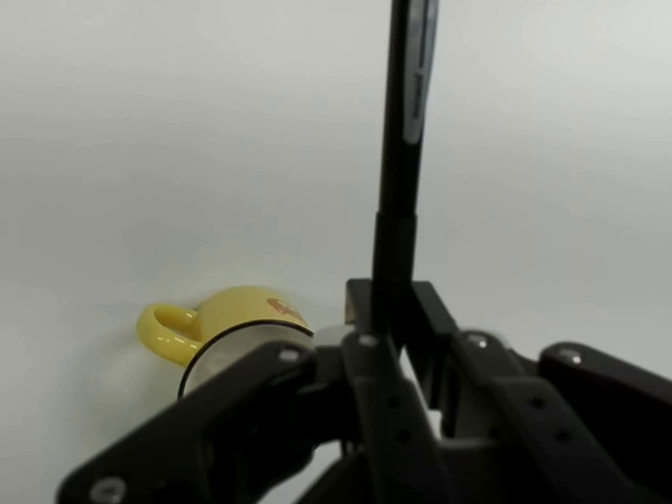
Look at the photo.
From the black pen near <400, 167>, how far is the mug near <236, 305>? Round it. roughly 22 centimeters
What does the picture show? A black robot gripper is holding a dark pen-like object near a yellow mug on a white surface.
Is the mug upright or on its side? The mug is lying on its side.
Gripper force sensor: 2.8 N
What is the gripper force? The gripper force reads 2.8 N.
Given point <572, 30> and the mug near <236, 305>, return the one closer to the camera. the mug near <236, 305>
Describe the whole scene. A black gripper holds a dark, pen-like object with a grey clip above a plain white surface. A yellow mug with a dark rim and a pale interior lies on the surface to the left, partly hidden by the gripper.
